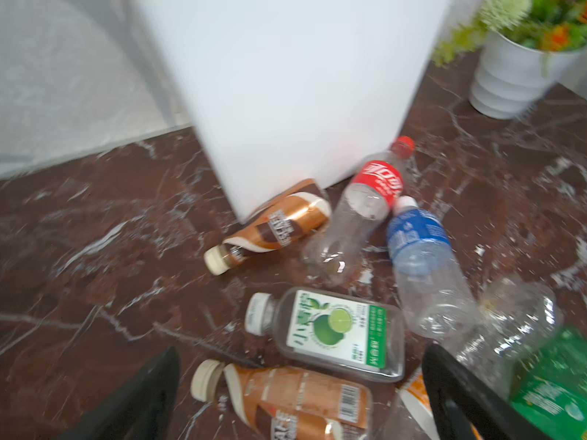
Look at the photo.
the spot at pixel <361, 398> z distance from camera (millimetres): 198
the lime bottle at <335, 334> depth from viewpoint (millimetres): 240
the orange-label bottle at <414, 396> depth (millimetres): 215
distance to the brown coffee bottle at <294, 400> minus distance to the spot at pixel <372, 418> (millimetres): -35
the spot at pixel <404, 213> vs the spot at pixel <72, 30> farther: spot at pixel <72, 30>
